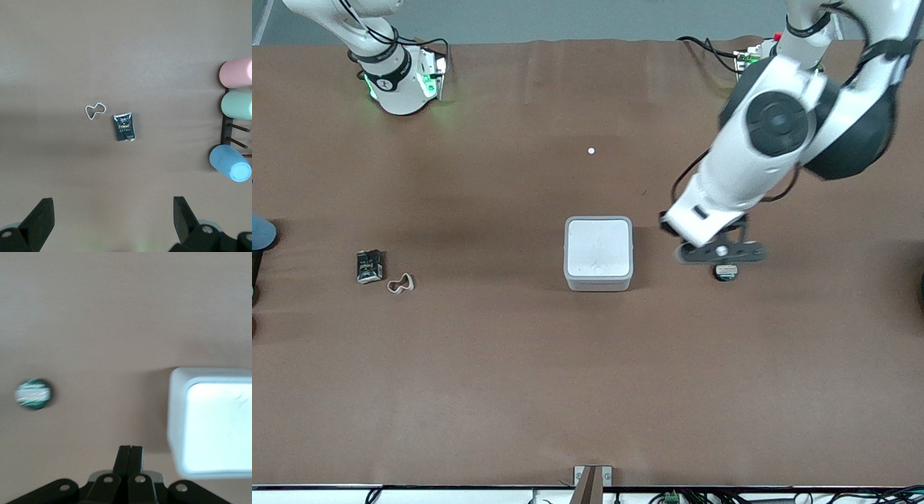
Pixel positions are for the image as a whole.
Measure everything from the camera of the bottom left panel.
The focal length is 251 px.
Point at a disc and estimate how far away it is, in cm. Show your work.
Position in the image: (34, 394)
Opposite edges: (34, 379), (34, 409)
Size in the image = 409 − 379 = 30 px
Physical size ≈ 5.1 cm
Distance from the camera = focal length × physical size / size in the image = 251 × 5.1 / 30 = 42.7 cm
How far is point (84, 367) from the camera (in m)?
0.429
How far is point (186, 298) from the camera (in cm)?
41.9
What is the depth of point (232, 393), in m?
0.332
